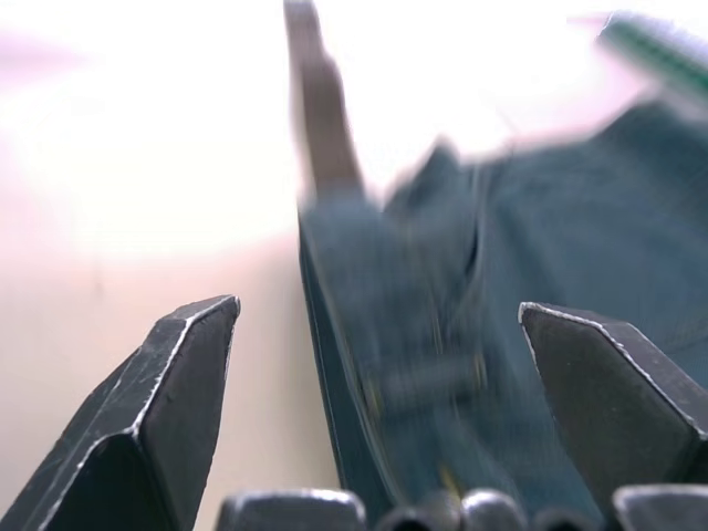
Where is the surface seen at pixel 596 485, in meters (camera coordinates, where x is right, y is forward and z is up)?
(0.042, 0.075, -0.038)

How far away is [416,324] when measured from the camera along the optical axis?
6.85 inches

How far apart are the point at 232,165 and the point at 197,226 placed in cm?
5.6

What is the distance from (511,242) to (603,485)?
0.582 ft

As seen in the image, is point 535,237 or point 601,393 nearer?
point 601,393

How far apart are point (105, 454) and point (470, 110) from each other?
0.34 meters

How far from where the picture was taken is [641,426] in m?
0.07

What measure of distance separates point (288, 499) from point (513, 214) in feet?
0.76

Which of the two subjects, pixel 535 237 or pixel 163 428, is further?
pixel 535 237

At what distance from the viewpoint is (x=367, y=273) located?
177mm

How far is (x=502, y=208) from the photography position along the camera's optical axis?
0.845ft

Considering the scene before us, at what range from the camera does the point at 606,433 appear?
7.3 centimetres

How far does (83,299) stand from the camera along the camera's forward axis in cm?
19.6

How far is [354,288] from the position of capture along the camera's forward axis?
0.567ft

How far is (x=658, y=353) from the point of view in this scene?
70 mm

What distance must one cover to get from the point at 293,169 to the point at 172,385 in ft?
0.73

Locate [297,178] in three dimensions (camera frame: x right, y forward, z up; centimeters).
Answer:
(-3.7, 26.9, 5.4)

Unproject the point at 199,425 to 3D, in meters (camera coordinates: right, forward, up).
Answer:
(-0.027, 0.073, -0.027)

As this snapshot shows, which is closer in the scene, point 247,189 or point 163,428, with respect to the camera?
point 163,428

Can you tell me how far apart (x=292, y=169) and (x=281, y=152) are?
0.02 meters

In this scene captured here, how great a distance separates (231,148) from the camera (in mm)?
282
